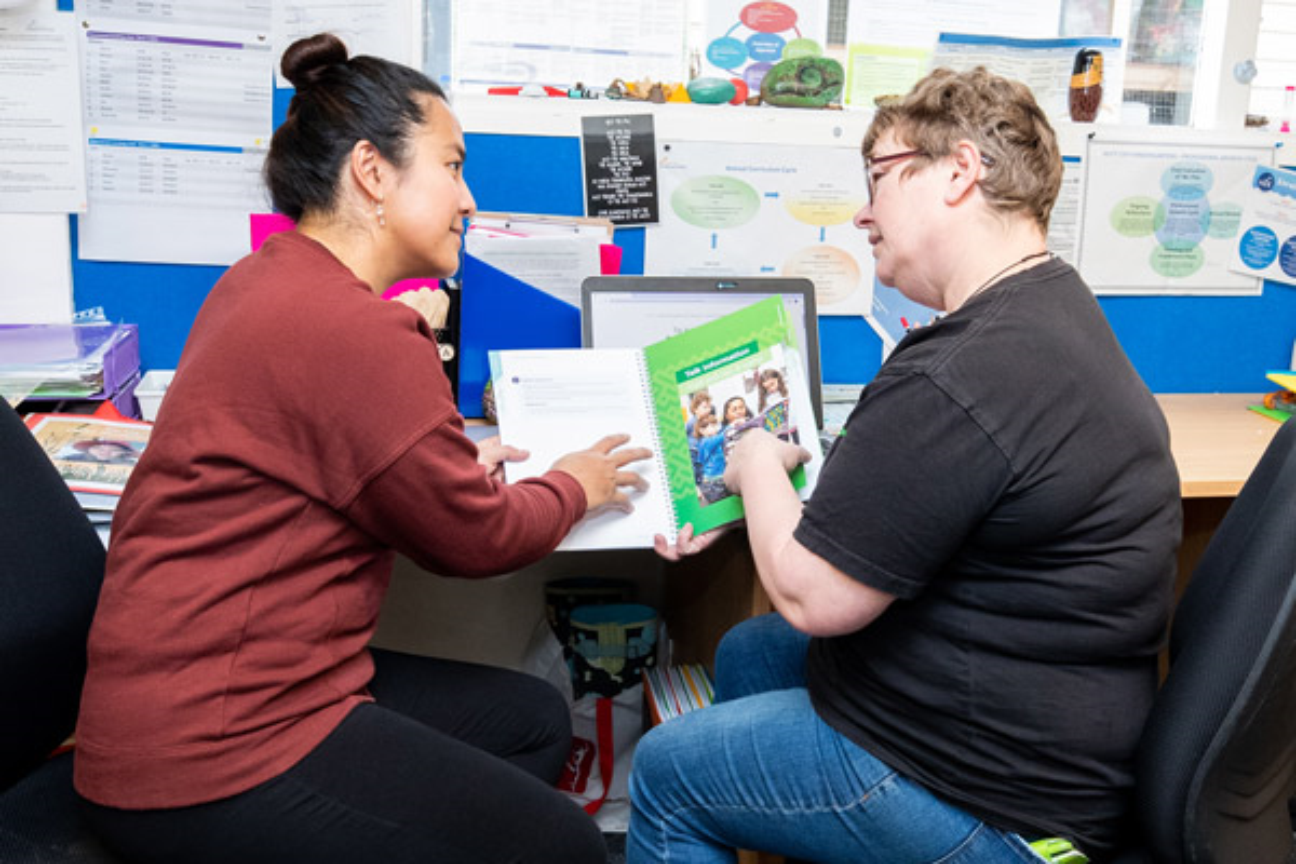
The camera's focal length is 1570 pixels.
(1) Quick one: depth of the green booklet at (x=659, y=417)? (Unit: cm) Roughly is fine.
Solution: 219 centimeters, roughly.
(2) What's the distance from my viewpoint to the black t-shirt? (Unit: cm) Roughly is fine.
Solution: Around 170 centimeters.
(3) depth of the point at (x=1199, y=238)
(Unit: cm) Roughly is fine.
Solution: I'd say 286 centimeters.
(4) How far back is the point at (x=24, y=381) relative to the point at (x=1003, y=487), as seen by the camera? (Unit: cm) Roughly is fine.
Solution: Close to 59 centimeters.
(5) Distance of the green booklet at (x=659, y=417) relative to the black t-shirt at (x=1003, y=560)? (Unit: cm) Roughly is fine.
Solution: 64 centimeters or so.
